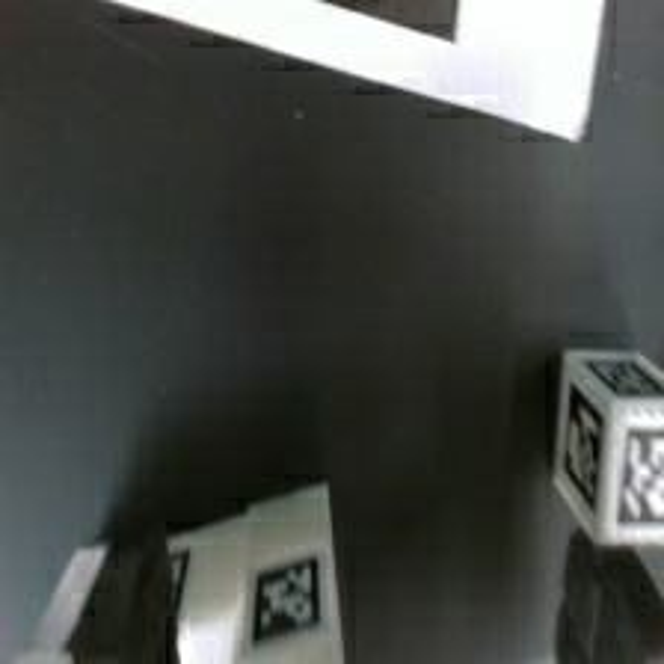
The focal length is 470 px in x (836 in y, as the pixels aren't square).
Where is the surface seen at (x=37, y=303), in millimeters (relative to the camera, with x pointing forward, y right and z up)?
(161, -102, 4)

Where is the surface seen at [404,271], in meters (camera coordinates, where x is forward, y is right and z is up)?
(0.170, 0.025, 0.011)

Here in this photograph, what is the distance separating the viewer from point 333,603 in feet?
0.46

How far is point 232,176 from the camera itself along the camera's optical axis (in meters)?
0.16

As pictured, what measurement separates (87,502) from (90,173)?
6.8 centimetres

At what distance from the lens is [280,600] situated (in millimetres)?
143

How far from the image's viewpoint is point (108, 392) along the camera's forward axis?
0.17 m

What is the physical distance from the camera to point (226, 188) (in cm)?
16.0

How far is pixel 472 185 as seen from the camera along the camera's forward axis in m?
0.17

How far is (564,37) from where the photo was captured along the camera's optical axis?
0.534 ft

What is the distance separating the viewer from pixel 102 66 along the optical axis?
5.96 inches

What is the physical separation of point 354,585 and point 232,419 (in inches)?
2.42

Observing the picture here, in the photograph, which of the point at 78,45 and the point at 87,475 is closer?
the point at 78,45

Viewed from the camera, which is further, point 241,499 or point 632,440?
point 241,499

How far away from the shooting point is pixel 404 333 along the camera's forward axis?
0.17 metres

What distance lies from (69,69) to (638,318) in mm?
209

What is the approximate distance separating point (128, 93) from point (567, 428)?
0.553 feet

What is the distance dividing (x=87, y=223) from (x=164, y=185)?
0.03m

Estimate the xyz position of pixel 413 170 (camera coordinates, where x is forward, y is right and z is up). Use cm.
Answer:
(16.5, 2.7, 3.1)

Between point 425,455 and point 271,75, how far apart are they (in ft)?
0.32
